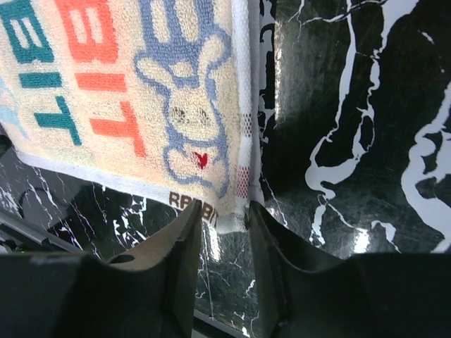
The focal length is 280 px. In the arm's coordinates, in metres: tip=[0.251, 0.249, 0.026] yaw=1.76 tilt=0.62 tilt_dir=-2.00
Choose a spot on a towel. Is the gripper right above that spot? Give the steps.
Towel: pixel (125, 95)
Going straight down, the gripper lands at: (228, 204)
Gap right in the picture ≈ -0.063 m
Gap up in the picture ≈ 0.053 m
Picture right, in the arm's axes = (cos(yaw), sin(yaw)) = (cos(1.76), sin(1.76)) = (-0.188, 0.982)
Picture up, in the arm's axes = (-sin(yaw), cos(yaw)) = (-0.982, -0.188)
Move = gap right × picture right + gap up × picture up = -0.063 × (-0.188, 0.982) + 0.053 × (-0.982, -0.188) = (-0.040, -0.072) m
Goal = tip + move = (0.251, 0.249) + (-0.040, -0.072) = (0.211, 0.177) m
Distance to move = √((-0.040)² + (-0.072)²) = 0.082 m
Lined up (within 0.02 m)? 0.082 ≥ 0.02, so no
